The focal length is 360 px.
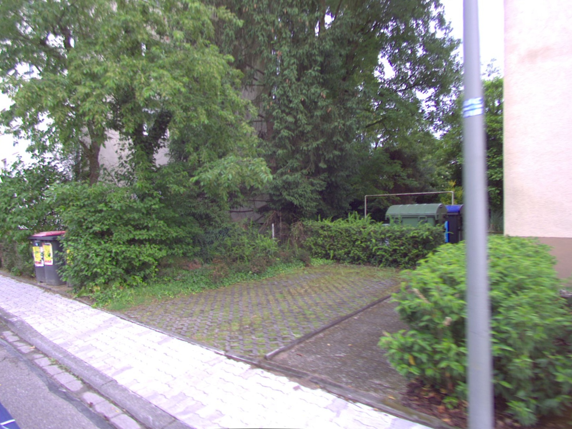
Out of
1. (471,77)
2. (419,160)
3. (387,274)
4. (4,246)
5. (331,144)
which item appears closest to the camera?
(471,77)

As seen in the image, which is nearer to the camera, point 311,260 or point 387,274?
point 387,274

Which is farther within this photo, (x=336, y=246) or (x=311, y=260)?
(x=336, y=246)

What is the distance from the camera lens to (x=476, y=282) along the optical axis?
6.65 meters

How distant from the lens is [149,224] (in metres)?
6.42

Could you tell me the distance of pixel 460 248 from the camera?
3.84 meters

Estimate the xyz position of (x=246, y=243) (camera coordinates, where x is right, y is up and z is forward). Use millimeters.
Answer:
(-994, -691, 8793)

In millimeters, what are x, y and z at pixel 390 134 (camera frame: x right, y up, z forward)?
(5325, 3976, 18717)

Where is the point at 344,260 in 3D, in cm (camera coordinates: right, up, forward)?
(149, -116, 938)

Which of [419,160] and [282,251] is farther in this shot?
[419,160]

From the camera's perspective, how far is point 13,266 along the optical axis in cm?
887

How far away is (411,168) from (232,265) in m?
15.5

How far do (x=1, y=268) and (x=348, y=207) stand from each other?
1073cm

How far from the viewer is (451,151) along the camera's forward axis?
2778cm

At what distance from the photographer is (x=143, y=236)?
6188mm

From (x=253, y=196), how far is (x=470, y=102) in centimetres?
900

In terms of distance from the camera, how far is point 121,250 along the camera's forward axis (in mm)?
5947

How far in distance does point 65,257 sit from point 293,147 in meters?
6.27

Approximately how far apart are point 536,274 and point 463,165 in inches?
1138

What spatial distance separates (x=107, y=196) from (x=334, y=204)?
901 centimetres

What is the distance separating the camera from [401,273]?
7.79 m

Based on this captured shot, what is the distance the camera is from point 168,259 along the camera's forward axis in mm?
6963

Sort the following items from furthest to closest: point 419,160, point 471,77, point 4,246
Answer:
1. point 419,160
2. point 4,246
3. point 471,77
